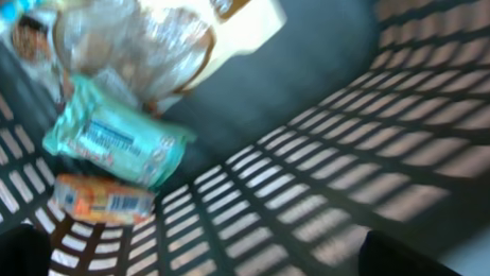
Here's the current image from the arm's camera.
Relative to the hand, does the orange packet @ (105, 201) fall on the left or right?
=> Left.
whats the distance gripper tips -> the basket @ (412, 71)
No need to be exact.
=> Something like 11 inches.
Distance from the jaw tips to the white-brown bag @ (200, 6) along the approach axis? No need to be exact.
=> About 10 inches, forward only.
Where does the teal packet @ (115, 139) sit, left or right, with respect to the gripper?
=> left
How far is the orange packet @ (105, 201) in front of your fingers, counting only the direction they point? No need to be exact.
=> The orange packet @ (105, 201) is 7 inches ahead.
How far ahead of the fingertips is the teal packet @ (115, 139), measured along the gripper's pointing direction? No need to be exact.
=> Around 8 inches to go.
